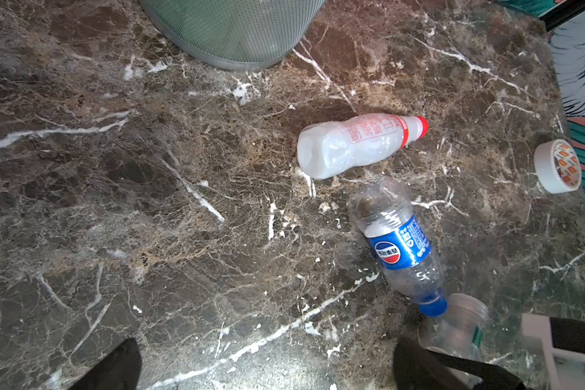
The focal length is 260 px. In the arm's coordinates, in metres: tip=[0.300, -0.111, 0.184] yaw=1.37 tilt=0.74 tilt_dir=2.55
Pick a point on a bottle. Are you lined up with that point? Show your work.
Bottle: pixel (337, 146)
Going straight down, the gripper lands at: (204, 296)
Gap right in the image ≈ 0.119 m
Gap up in the image ≈ 0.137 m
Image right, in the arm's axes = (cos(yaw), sin(yaw)) = (cos(1.37), sin(1.37)) = (0.199, 0.980)
Image up, in the arm's axes = (-sin(yaw), cos(yaw)) = (-0.980, 0.199)
Move = gap right × image right + gap up × image up = 0.119 × (0.199, 0.980) + 0.137 × (-0.980, 0.199) = (-0.111, 0.144) m
Goal = tip + move = (0.300, -0.111) + (-0.111, 0.144) = (0.189, 0.033) m
Distance to move = √((-0.111)² + 0.144²) = 0.182 m
Lined up (within 0.02 m)? 0.182 ≥ 0.02, so no
